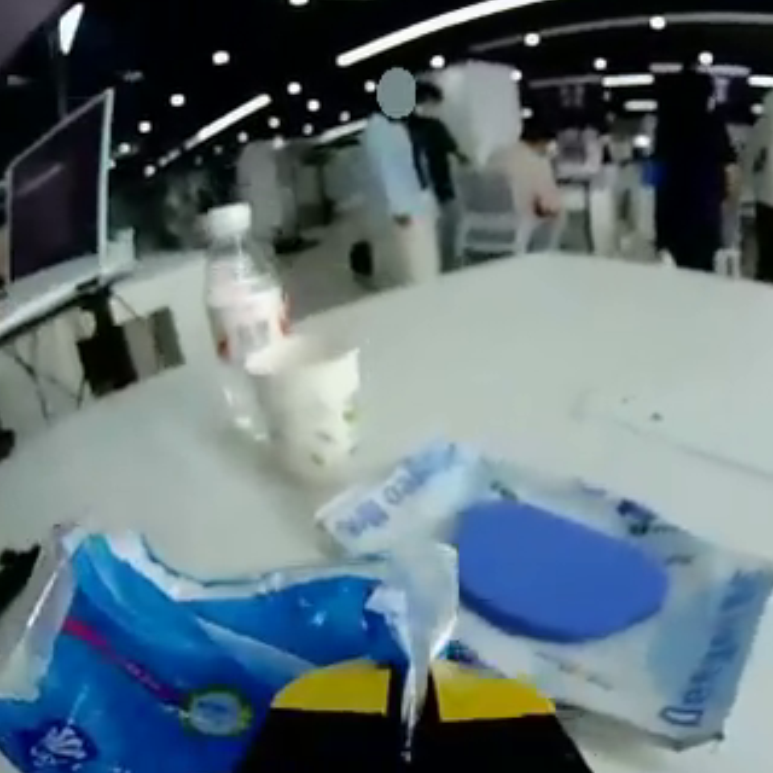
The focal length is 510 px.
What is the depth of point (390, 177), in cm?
241.8
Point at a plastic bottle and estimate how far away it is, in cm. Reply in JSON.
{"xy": [247, 303], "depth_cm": 33.5}
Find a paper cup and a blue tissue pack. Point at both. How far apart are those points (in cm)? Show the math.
Paper cup: pixel (300, 375), depth ≈ 27.7 cm
Blue tissue pack: pixel (660, 675), depth ≈ 15.7 cm
Offset across the image ≈ 19.4 cm
Depth offset = 27.7 − 15.7 = 12.0 cm
Total distance = √(offset across the image² + depth offset²) = √(19.4² + 12.0²) = 22.8 cm
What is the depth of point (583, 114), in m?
2.617
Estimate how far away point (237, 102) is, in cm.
400.5
